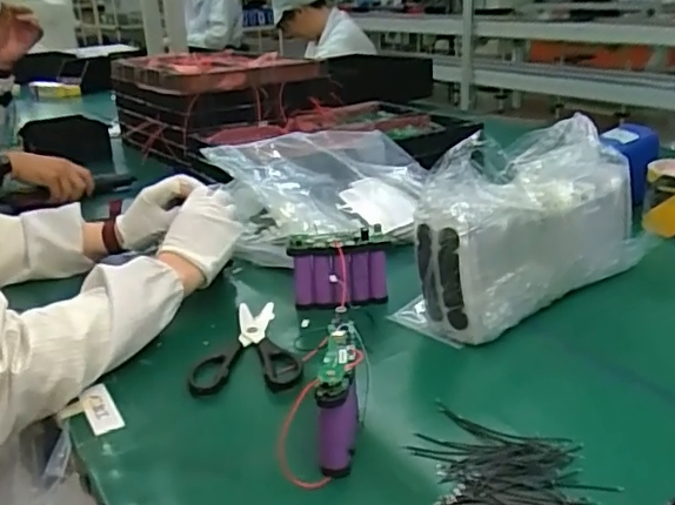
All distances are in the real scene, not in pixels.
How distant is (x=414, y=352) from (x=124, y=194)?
87.9cm

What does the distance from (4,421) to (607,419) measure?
24.76 inches

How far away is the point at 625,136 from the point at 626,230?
29.7cm

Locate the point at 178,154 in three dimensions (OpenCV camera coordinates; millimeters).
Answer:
(-365, -225, 1515)

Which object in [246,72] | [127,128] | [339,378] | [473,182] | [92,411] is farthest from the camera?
[127,128]

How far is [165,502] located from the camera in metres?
0.503

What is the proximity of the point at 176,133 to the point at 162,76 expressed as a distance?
14.0 centimetres

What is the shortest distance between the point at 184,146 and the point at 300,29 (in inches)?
59.11

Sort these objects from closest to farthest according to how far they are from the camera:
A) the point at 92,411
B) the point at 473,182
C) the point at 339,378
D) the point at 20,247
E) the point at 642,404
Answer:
the point at 339,378
the point at 92,411
the point at 473,182
the point at 642,404
the point at 20,247

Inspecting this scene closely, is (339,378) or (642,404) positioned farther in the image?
(642,404)

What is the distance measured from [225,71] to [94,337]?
1.008m

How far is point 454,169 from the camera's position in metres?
0.683

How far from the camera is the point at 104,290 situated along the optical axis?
714 millimetres

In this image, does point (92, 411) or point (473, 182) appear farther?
point (473, 182)

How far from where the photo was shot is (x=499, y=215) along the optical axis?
2.250 ft

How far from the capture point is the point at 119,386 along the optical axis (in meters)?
0.664

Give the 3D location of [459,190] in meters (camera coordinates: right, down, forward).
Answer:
(0.129, -0.065, 0.700)

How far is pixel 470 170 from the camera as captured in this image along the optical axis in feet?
2.233

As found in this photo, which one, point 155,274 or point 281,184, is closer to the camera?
point 155,274

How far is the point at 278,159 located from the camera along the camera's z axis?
0.985 m

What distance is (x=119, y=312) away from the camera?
0.688m

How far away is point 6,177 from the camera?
1.203 m

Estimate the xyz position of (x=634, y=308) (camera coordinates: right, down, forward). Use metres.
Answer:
(0.369, 0.069, 0.822)
